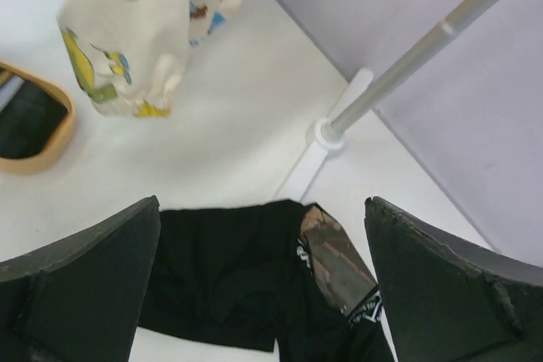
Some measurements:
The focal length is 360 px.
Seen from the wrist camera, the card holder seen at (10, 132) is offset from the fingertips by 10.0 inches to the left.
The tan tray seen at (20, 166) sits 12.7 inches from the gripper's fingertips.
The approach-axis offset between the TCP and the card holder is 6.7 inches.
Lining my fingers up with the black cloth seen at (236, 297) takes a sideways move of 1.2 inches to the left.
Looking down the gripper's axis, the fingertips are behind the black cloth seen at (236, 297) by 2.1 inches.
